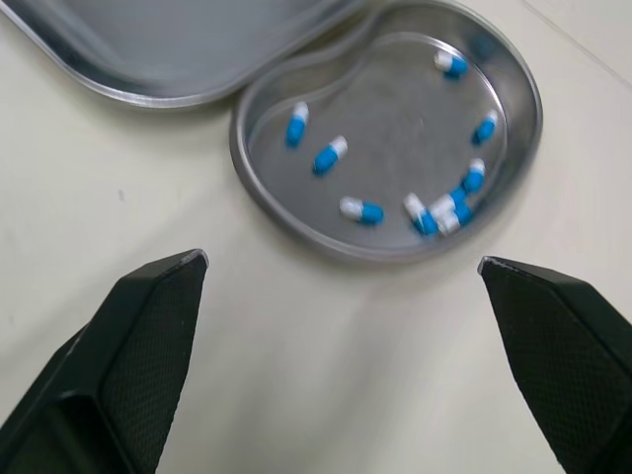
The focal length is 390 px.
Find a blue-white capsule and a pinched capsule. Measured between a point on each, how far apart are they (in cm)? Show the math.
Blue-white capsule: pixel (360, 211), depth ~ 17.4 cm
Pinched capsule: pixel (334, 152), depth ~ 18.4 cm
Difference across the image ~ 3.1 cm
Depth difference = 18.4 - 17.4 = 1.0 cm
Total distance = sqrt(difference across the image**2 + depth difference**2) = sqrt(3.1**2 + 1.0**2) = 3.3 cm
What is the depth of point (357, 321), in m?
0.158
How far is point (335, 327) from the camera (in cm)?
15.6
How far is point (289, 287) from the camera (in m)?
0.158
